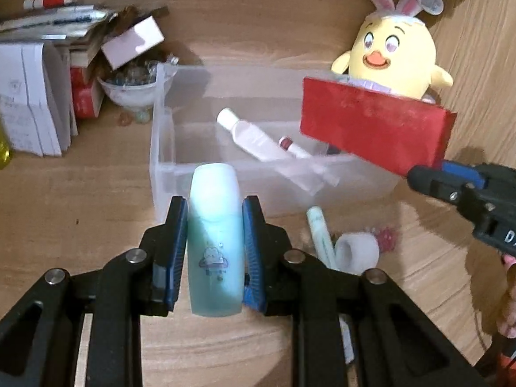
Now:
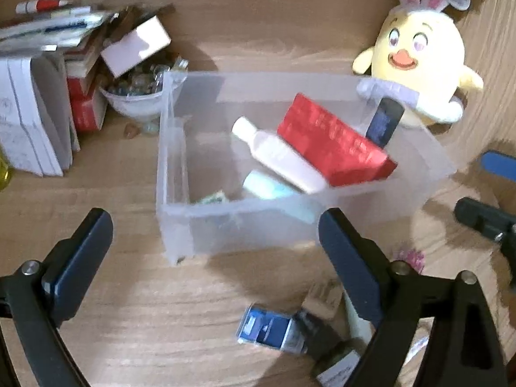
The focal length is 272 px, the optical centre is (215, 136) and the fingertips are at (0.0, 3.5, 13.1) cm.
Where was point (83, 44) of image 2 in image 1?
[88, 36]
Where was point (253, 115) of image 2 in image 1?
[236, 107]
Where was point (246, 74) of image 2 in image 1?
[232, 70]
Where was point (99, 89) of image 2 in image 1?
[98, 79]
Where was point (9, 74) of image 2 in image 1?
[22, 58]
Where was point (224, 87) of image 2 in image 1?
[211, 82]
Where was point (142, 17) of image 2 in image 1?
[139, 17]
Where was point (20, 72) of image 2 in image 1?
[32, 56]
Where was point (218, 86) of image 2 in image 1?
[205, 81]
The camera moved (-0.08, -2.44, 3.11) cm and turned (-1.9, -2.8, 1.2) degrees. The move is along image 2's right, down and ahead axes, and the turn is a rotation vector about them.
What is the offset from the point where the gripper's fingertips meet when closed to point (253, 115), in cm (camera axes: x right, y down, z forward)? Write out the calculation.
In image 1: (236, 107)
Lens distortion: small
Without the rotation = (236, 107) rotated by (1.9, 2.8, -1.2) degrees = (249, 97)
Shift in y = 97 - 115 = -18 px
Pixels from centre = 97 - 136 = -39 px
Depth = (focal length * move down - pixels from centre * move ahead) / shift = (272 * (-2.44) - (-39) * 3.11) / (-18) = (-663.68 - (-121.29)) / (-18) = -542.39 / (-18) = 30.1 cm
Right of the camera = (x - centre x) * depth / focal length = (253 - 215) * 30.1 / 272 = 4.2 cm
Down from the camera = (y - centre y) * depth / focal length = (115 - 136) * 30.1 / 272 = -2.3 cm
From the fingertips = (right, down, depth) - fingertips = (4.2, -2.3, 30.1) - (0.0, 3.5, 13.1) = (4.2, -5.8, 17.0) cm
Between the fingers? no
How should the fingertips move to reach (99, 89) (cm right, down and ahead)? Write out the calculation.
In image 1: (98, 79)
Lens distortion: too large to triangulate
Depth by eye: about 28.8 cm
Right of the camera: about -13.3 cm
Down from the camera: about -5.4 cm
From the fingertips = (right, down, depth) - fingertips = (-13.3, -5.4, 28.8) - (0.0, 3.5, 13.1) = (-13.3, -8.9, 15.7) cm
Between the fingers? no
